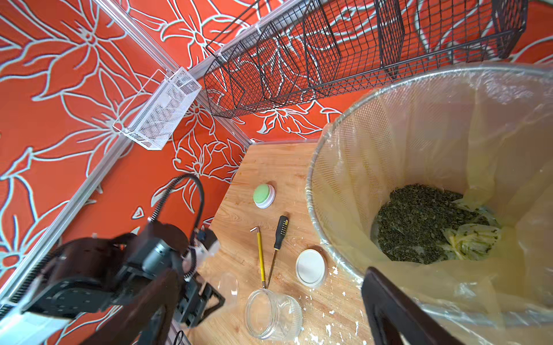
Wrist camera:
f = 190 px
Q: how far forward must the claw go to be level with the white lid at (310, 262)
A: Around 10.8 inches
Q: Where does the white lid at (310, 262) sit laterally compared with the fingertips?
A: Right by 3.8 inches
